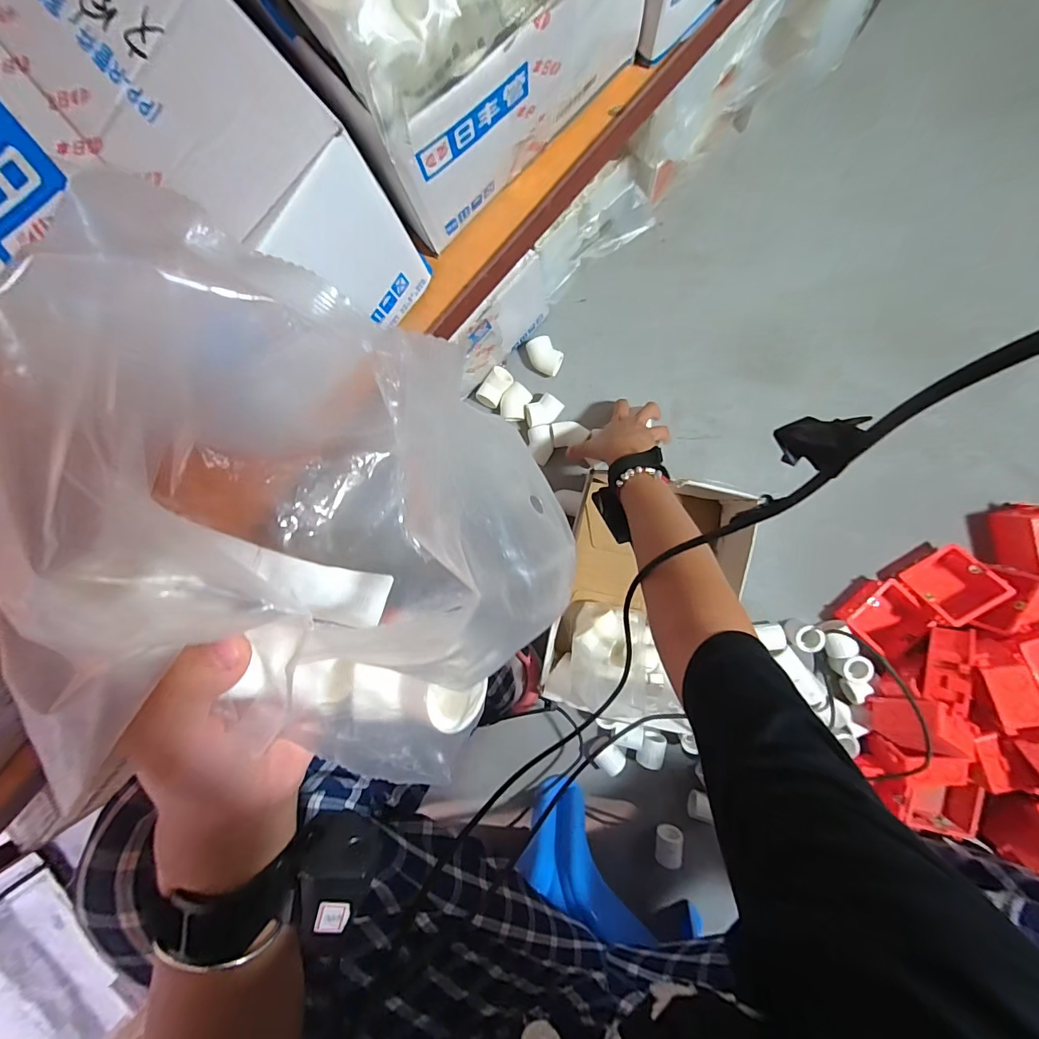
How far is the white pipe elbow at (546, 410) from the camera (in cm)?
63.6
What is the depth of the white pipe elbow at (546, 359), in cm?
63.3
